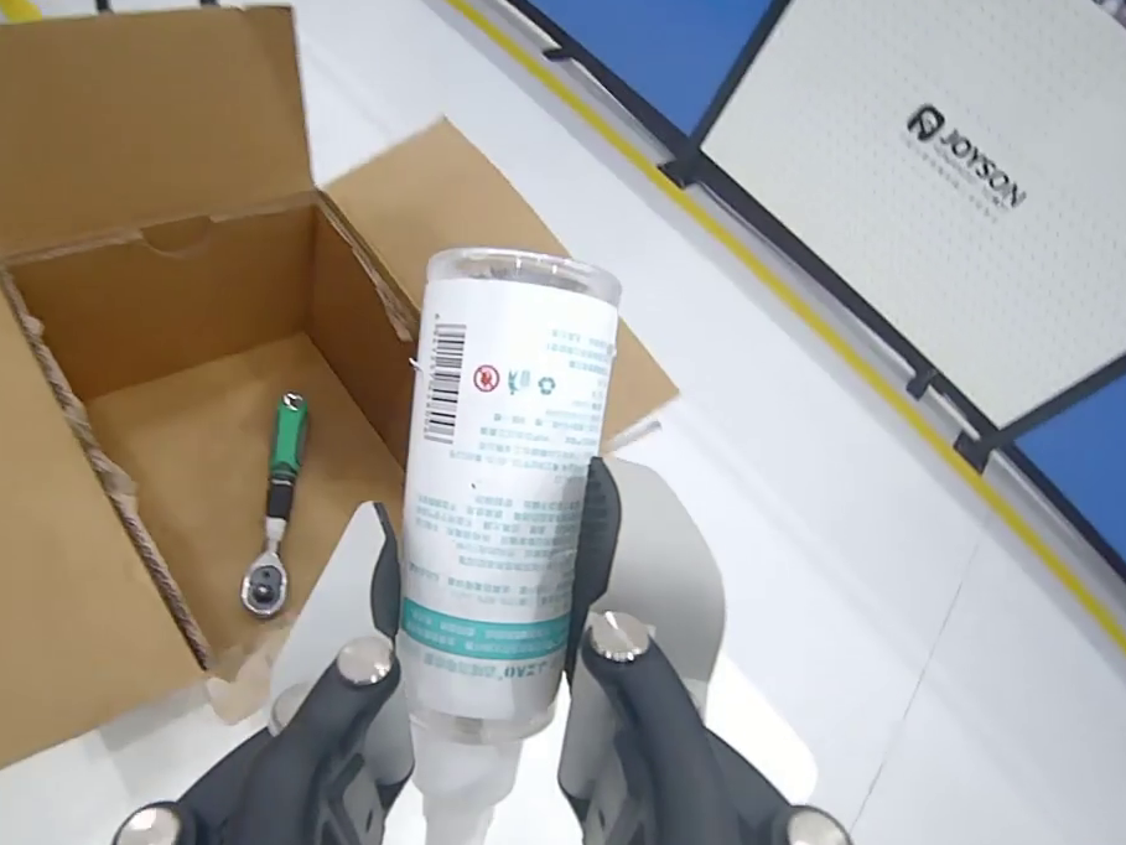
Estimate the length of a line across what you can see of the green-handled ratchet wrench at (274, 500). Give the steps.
True span ≈ 18.7 cm
Endpoints: (260, 617), (288, 393)
Span in the image = √((288 − 260)² + (617 − 393)²) = 226 px
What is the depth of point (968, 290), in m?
1.90
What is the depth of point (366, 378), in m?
0.53
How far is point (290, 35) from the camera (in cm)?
40.9
